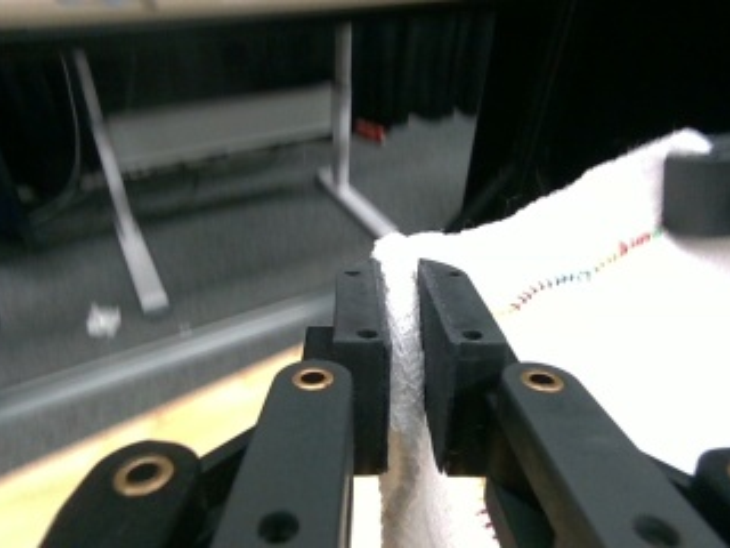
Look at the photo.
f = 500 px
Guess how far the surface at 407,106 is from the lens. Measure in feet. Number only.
7.6
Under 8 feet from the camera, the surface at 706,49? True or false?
True.
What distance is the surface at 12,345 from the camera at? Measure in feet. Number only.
3.9
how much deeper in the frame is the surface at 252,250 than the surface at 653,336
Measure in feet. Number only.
4.7
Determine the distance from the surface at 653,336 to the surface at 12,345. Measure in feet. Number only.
4.7
